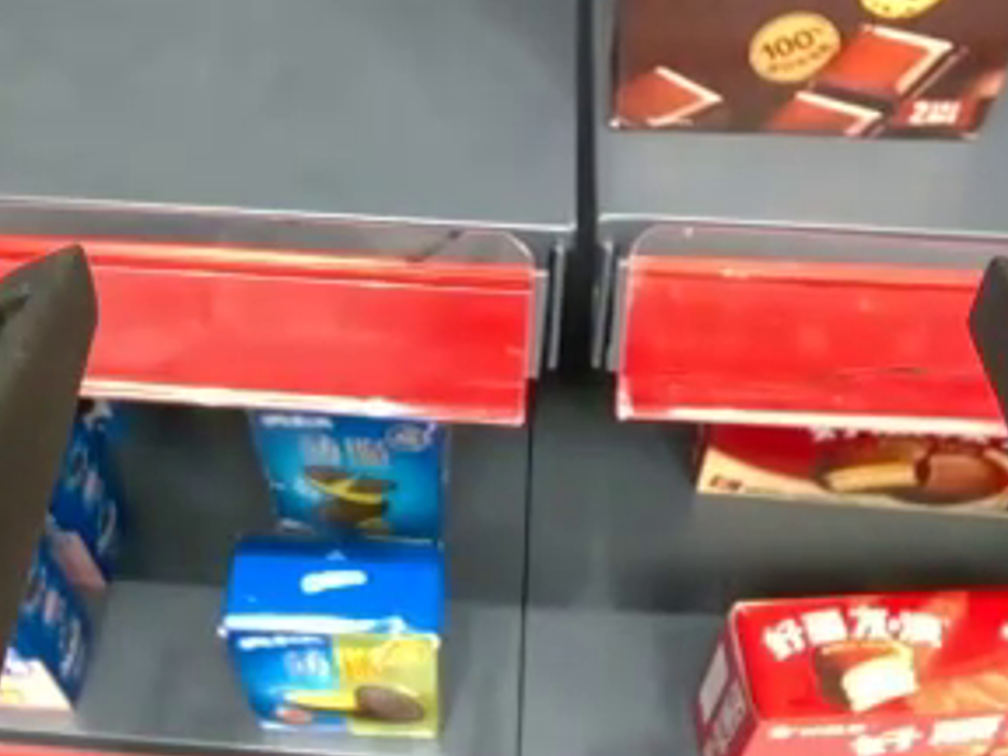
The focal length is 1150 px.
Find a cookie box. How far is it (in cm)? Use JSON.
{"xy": [351, 467], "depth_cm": 63.3}
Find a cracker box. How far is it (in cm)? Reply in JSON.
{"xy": [897, 691], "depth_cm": 52.8}
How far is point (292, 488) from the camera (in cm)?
65.0
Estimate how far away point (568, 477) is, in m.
0.722
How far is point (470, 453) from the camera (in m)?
0.732
